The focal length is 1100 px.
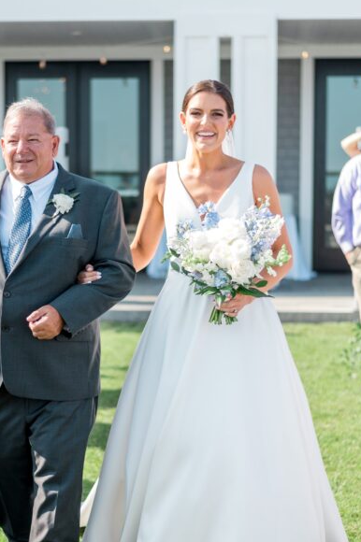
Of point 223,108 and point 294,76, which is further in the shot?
point 294,76

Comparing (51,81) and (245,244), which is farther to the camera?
(51,81)

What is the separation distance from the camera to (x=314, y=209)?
1683 centimetres

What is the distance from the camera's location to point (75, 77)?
1667 cm

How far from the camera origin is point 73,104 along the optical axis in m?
16.7

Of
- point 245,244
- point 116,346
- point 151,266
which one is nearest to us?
point 245,244

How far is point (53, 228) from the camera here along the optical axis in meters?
4.35

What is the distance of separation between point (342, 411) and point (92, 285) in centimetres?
444

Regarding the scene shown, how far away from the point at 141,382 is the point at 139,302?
8897mm

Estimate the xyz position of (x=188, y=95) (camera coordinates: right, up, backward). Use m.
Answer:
(0.03, 0.73, -4.63)

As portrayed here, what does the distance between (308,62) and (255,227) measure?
12704 mm

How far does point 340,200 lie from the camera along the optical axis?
374 inches

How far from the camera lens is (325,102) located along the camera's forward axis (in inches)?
660

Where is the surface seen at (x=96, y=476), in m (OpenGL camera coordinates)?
(-0.50, -1.23, -6.58)

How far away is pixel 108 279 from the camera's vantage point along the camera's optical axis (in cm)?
438

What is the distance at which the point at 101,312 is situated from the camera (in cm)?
437

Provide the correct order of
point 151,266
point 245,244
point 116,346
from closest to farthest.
point 245,244 → point 116,346 → point 151,266

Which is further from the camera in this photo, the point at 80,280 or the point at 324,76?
the point at 324,76

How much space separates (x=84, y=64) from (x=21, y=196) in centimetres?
1260

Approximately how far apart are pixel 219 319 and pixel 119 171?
12.6 meters

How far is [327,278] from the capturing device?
16415mm

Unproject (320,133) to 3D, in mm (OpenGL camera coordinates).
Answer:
(2103, 2076, -16805)

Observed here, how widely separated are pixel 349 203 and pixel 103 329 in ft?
12.7
